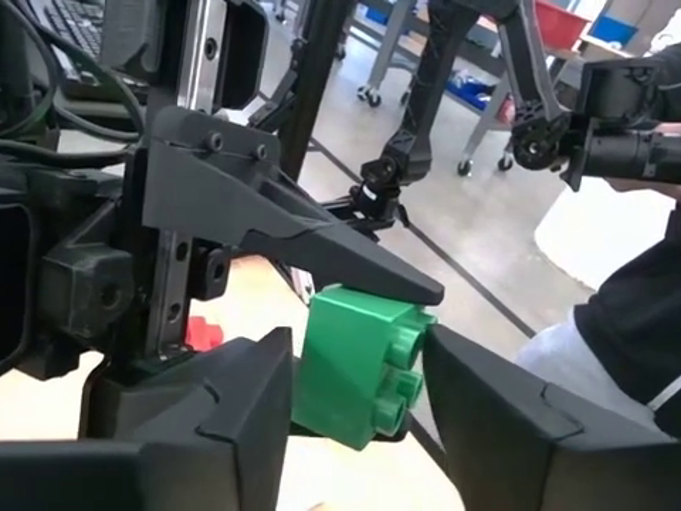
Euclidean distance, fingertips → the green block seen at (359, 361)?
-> 0.3 inches
